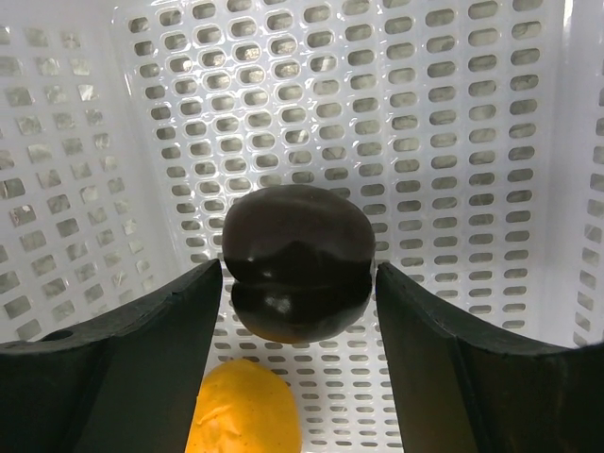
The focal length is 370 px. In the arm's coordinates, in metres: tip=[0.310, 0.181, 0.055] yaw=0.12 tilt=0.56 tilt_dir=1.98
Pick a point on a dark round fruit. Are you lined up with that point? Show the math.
Dark round fruit: pixel (298, 244)
Spot straight below the gripper: (296, 270)
Error right in the picture ≈ 0.004 m
Error up in the picture ≈ 0.017 m
Picture right, in the arm's axes = (cos(yaw), sin(yaw)) = (cos(0.12), sin(0.12)) = (0.993, 0.120)
Picture up, in the arm's axes = (-sin(yaw), cos(yaw)) = (-0.120, 0.993)
Move = error right × picture right + error up × picture up = 0.004 × (0.993, 0.120) + 0.017 × (-0.120, 0.993) = (0.002, 0.017) m
Goal = tip + move = (0.310, 0.181) + (0.002, 0.017) = (0.312, 0.198) m
Length of the move = √(0.002² + 0.017²) = 0.017 m
Lined up (within 0.02 m)? 0.017 < 0.02, so yes
